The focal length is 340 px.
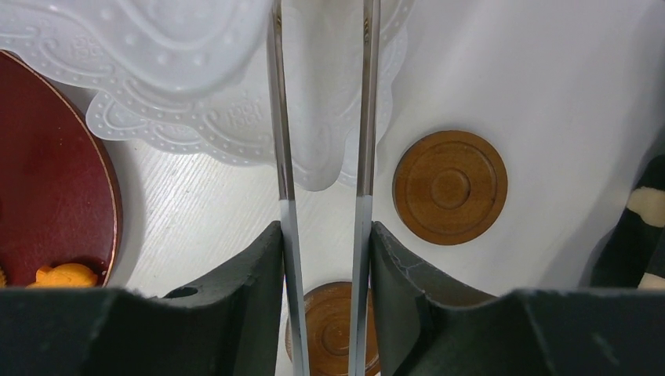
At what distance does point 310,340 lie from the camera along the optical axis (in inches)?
13.05

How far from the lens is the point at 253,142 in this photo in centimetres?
17.2

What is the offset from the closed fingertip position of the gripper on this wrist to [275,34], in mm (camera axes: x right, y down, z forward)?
(-25, -90, 12)

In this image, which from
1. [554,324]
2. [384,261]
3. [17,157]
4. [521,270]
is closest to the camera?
[554,324]

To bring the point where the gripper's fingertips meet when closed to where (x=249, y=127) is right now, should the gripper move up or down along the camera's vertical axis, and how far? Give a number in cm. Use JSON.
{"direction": "up", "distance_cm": 4.8}

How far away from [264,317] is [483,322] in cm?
6.5

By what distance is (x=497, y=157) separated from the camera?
0.315 metres

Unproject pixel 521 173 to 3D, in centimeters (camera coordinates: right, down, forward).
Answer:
(18.6, -1.5, 33.0)

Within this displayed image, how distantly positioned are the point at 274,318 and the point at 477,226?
0.265m

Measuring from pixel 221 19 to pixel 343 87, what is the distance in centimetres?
7.0

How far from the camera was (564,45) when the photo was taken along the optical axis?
314 mm

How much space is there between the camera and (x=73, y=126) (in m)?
0.291

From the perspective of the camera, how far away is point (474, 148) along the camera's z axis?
31.4cm

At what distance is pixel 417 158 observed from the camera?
12.33 inches

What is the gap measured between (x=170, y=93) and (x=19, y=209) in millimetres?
245

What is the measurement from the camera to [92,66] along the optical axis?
16.4cm

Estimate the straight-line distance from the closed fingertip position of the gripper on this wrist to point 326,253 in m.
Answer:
0.185

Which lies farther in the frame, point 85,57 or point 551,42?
point 551,42

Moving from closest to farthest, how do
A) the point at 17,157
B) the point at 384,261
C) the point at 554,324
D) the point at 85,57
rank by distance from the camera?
the point at 554,324 → the point at 384,261 → the point at 85,57 → the point at 17,157

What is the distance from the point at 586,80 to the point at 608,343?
1.252 feet

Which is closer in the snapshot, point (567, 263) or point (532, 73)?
point (532, 73)

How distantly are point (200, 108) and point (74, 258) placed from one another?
9.61 inches

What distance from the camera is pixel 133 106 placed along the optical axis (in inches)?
6.43

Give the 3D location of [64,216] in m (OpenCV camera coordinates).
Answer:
(-0.240, 0.025, 0.303)

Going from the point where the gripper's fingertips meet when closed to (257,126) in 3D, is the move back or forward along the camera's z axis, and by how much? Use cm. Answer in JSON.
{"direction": "forward", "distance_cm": 2.2}

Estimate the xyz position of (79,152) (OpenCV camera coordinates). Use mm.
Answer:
(-221, -32, 295)

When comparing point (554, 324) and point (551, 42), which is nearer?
point (554, 324)
